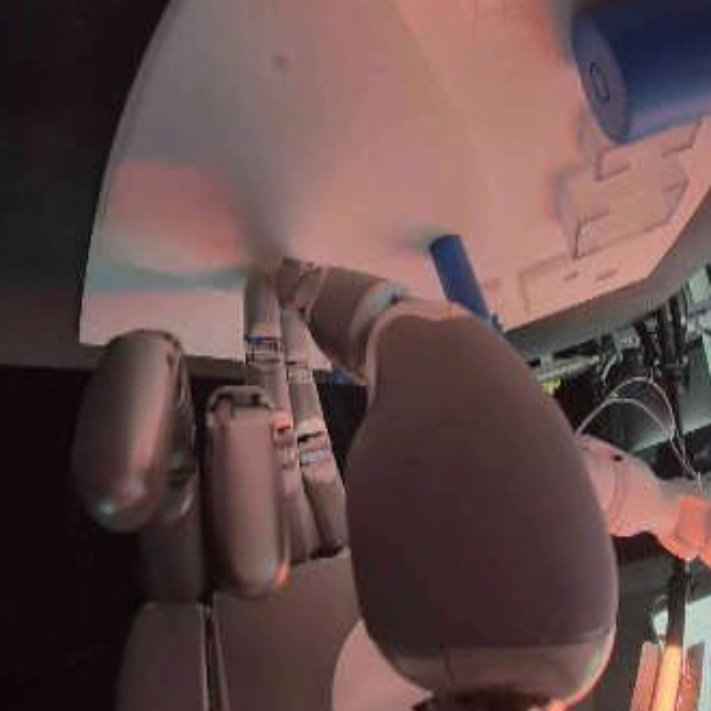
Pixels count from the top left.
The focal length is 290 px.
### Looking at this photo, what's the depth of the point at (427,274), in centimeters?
18.2 centimeters or so.

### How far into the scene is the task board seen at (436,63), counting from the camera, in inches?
I'd say 2.6 inches.

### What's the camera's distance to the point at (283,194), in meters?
The depth is 0.103 meters.

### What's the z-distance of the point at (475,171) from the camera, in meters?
It's roughly 0.108 meters from the lens.

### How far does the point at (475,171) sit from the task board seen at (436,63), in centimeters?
The distance is about 4.9 centimeters.

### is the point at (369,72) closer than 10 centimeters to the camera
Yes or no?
Yes.

